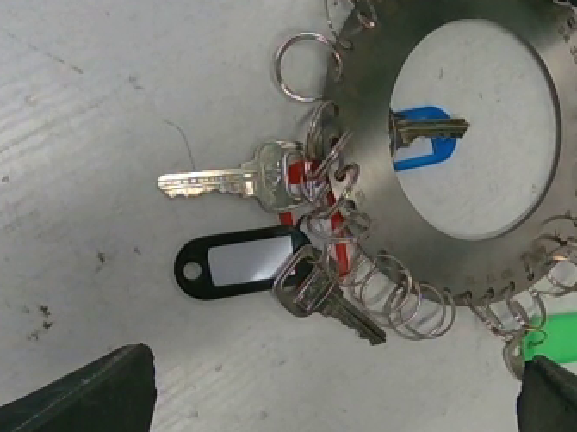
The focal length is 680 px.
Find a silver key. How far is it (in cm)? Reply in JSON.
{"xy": [262, 178], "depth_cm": 23.6}
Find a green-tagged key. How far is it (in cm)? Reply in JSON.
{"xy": [572, 336], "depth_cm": 30.5}
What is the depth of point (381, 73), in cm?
25.0
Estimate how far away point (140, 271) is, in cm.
22.3
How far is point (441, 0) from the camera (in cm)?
25.7
